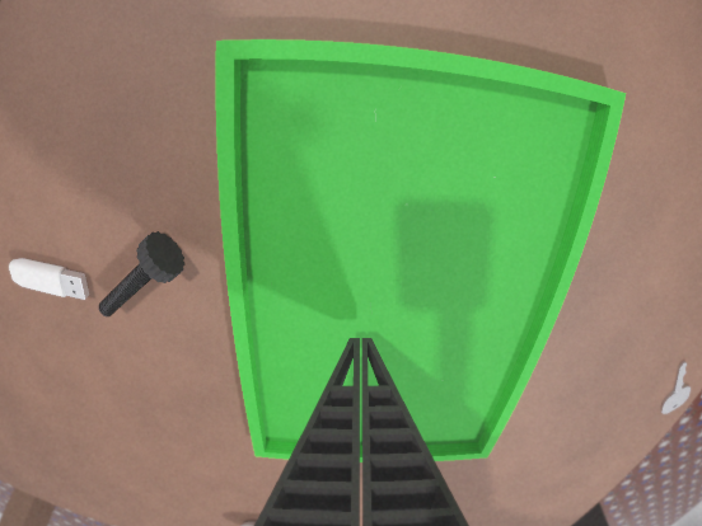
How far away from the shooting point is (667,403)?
0.714 ft

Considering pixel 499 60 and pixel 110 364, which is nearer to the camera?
pixel 499 60

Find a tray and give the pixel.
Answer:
(401, 225)

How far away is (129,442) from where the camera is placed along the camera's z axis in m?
0.227

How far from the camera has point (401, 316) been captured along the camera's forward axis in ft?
0.541

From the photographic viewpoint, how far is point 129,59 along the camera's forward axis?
112 mm

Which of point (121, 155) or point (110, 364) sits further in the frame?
point (110, 364)

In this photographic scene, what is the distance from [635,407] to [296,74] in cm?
28.6

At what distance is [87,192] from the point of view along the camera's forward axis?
0.137 m

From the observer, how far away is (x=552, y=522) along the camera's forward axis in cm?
32.1

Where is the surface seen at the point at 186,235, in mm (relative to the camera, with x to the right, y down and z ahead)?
(-64, -10, 148)

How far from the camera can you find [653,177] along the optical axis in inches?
5.33

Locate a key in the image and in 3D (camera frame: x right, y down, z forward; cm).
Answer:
[678,391], at (23.3, 9.6, 21.2)

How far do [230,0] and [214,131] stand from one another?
4.5cm

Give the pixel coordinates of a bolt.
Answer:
(155, 262)

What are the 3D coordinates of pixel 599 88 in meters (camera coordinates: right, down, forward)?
(0.083, -0.058, 0.108)

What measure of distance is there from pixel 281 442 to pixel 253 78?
0.186m

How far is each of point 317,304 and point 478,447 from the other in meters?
0.139

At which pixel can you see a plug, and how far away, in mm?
[48,278], 148 mm

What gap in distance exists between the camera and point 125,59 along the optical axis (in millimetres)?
112
